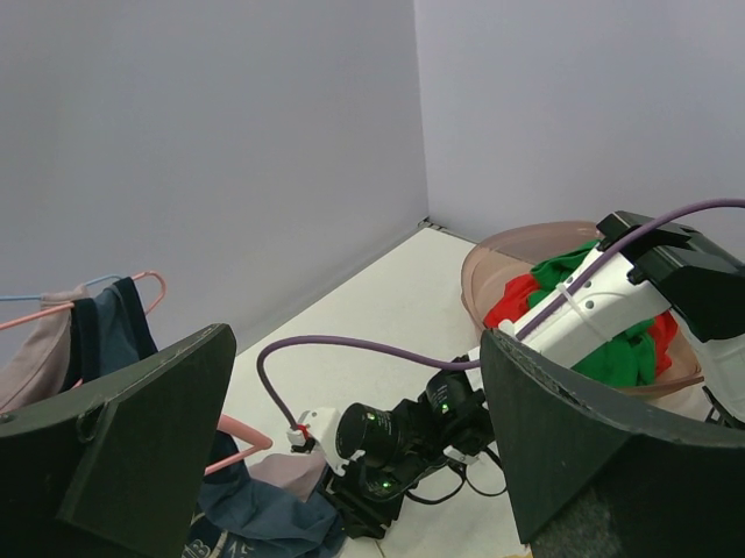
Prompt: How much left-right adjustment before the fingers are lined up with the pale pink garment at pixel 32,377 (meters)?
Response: Just about 0.316 m left.

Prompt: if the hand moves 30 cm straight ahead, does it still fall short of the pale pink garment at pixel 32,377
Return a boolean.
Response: false

